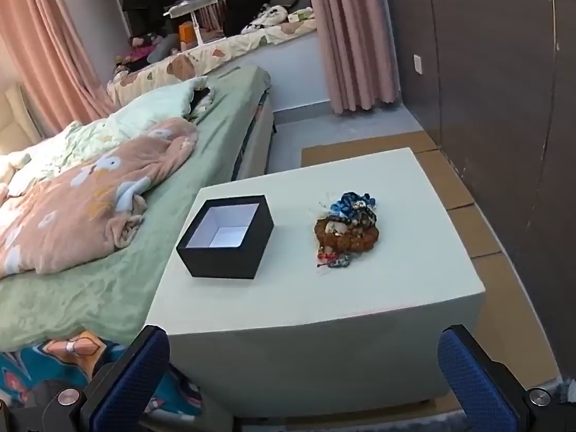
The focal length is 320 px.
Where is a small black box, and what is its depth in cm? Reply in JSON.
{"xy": [225, 252], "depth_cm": 40.2}
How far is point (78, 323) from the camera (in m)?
0.417
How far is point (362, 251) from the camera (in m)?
0.415
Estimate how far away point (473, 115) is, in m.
0.920
